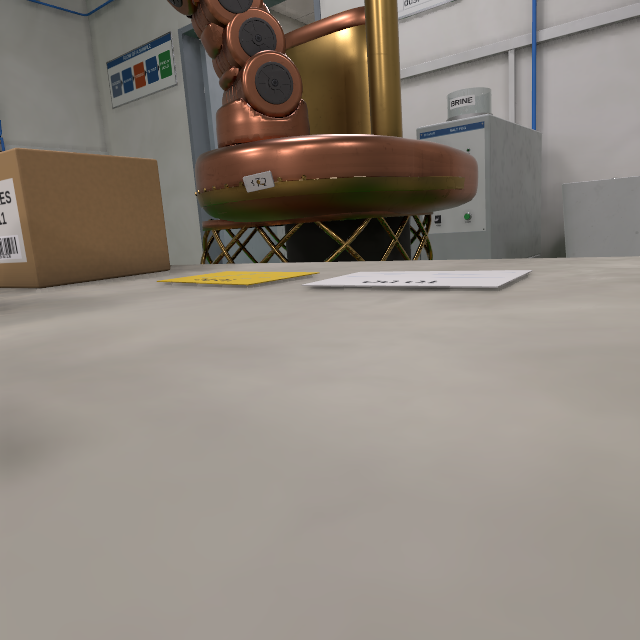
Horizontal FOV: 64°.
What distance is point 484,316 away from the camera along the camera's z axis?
0.199 m

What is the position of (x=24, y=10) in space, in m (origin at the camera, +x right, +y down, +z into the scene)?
(-1.960, -2.053, 3.366)

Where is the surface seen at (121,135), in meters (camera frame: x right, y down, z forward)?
(-1.454, -1.351, 3.716)

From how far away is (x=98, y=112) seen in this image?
3.799m

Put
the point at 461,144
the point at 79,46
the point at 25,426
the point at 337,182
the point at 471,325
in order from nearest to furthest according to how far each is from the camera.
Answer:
the point at 25,426 → the point at 471,325 → the point at 337,182 → the point at 461,144 → the point at 79,46

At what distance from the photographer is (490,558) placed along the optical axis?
0.059 metres

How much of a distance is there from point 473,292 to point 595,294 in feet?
0.184

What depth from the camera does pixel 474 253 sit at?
1588 millimetres

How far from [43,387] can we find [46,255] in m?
0.399

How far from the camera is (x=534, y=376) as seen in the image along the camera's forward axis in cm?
12.2

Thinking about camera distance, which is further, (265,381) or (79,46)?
(79,46)

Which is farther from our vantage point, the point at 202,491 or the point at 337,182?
the point at 337,182

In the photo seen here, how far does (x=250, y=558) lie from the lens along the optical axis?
62 mm

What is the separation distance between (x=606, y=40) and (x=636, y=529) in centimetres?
226.5

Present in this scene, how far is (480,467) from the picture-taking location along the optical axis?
8.0cm

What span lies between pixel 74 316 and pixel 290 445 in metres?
0.230

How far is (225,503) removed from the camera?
75mm

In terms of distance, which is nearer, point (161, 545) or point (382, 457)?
point (161, 545)

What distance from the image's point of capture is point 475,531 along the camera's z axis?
0.064m

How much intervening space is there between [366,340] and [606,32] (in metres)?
2.190

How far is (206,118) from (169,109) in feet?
0.855

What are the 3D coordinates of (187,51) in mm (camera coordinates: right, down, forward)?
(-827, -1676, 3167)

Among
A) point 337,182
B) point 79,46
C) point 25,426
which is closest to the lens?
point 25,426
